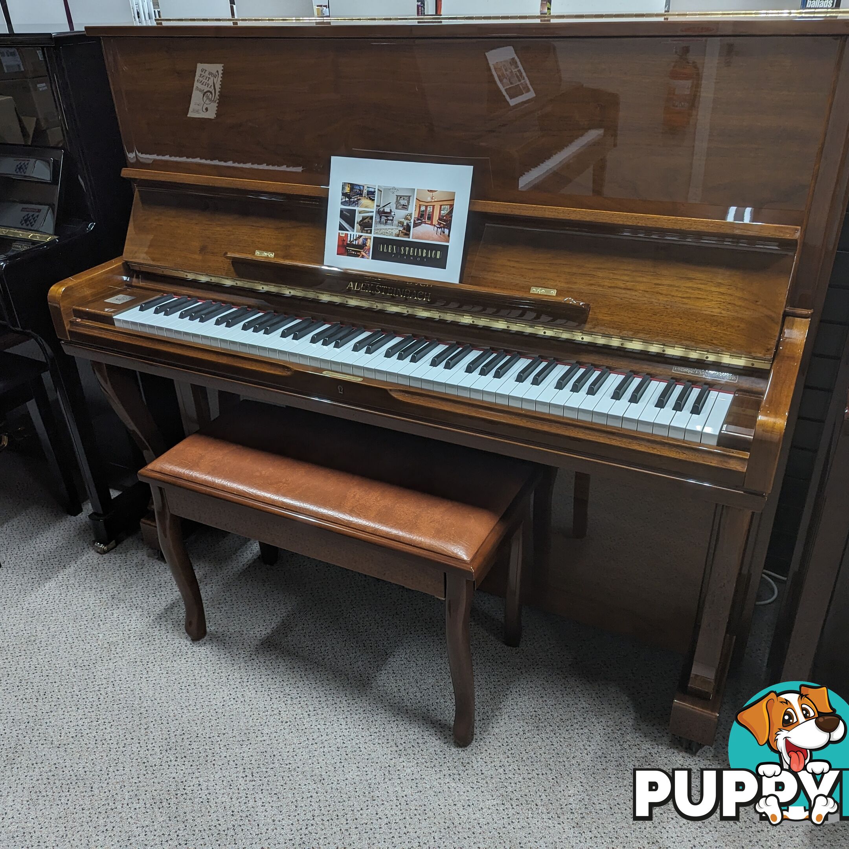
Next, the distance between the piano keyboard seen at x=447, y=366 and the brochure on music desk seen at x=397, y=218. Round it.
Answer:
0.3 meters
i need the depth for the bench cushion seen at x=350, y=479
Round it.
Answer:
1.8 meters
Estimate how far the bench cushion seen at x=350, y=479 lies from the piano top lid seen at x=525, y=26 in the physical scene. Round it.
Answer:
0.9 meters
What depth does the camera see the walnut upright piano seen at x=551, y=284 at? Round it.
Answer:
1.7 meters
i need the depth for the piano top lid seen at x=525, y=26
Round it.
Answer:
1.6 meters
